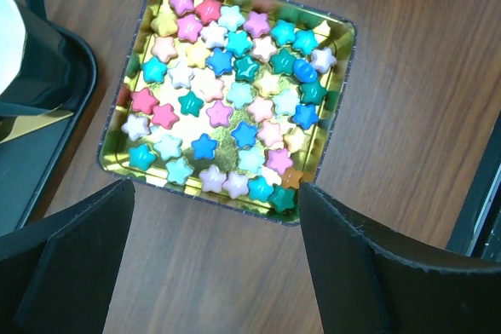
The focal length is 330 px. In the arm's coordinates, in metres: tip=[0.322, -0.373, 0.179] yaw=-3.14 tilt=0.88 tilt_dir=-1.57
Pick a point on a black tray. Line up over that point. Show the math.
Black tray: pixel (2, 178)
Where the gripper would land: (221, 166)
Gap right in the picture ≈ -0.199 m
Gap up in the picture ≈ -0.013 m
Picture right, in the arm's axes = (cos(yaw), sin(yaw)) = (cos(-3.14), sin(-3.14)) = (-1.000, -0.002)
Picture up, in the arm's axes = (-sin(yaw), cos(yaw)) = (0.002, -1.000)
Move = gap right × picture right + gap up × picture up = -0.199 × (-1.000, -0.002) + (-0.013) × (0.002, -1.000) = (0.199, 0.013) m
New position = tip + move = (0.322, -0.373) + (0.199, 0.013) = (0.521, -0.360) m
Length of the move = √(0.199² + 0.013²) = 0.199 m
Lined up before the move (within 0.02 m)? 0.199 ≥ 0.02, so no
